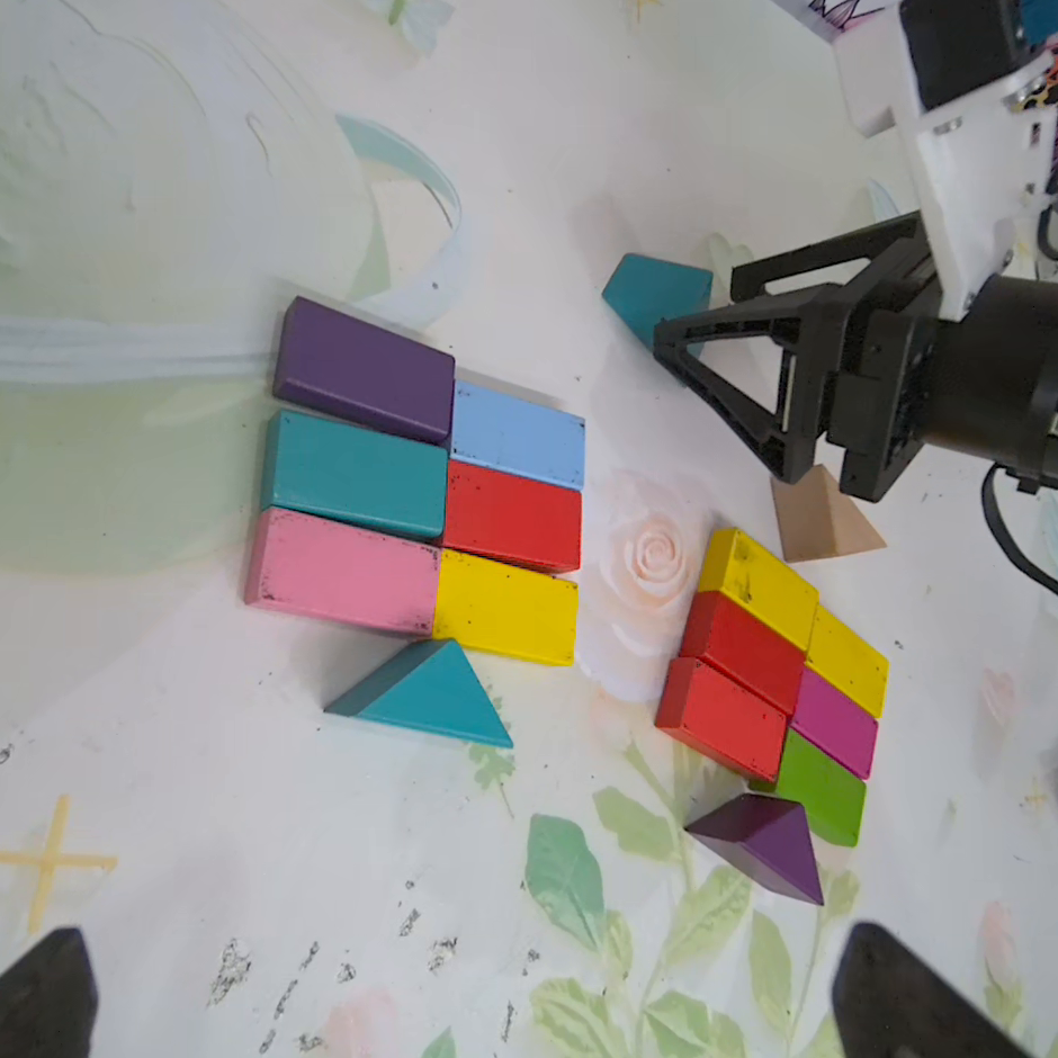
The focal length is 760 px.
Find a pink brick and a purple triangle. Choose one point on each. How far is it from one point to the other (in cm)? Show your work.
Pink brick: at (343, 574), depth: about 24.0 cm
Purple triangle: at (756, 832), depth: about 30.0 cm
Offset across the image: about 18.2 cm
Depth offset = 30.0 - 24.0 = 6.0 cm
Total distance = sqrt(offset across the image^2 + depth offset^2) = sqrt(18.2^2 + 6.0^2) = 19.2 cm
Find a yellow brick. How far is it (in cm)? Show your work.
Position in the image: (509, 611)
Edges: (498, 653), (515, 567)
Size in the image = sqrt((515 - 498)^2 + (653 - 567)^2) = 88 px
Physical size: about 2.9 cm
Depth = focal length * physical size / size in the image = 760 * 2.9 / 88 = 25.0 cm
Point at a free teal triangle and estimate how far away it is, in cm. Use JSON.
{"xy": [419, 691], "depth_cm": 23.3}
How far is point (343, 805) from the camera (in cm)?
24.5
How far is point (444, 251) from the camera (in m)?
0.297
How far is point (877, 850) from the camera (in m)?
0.382
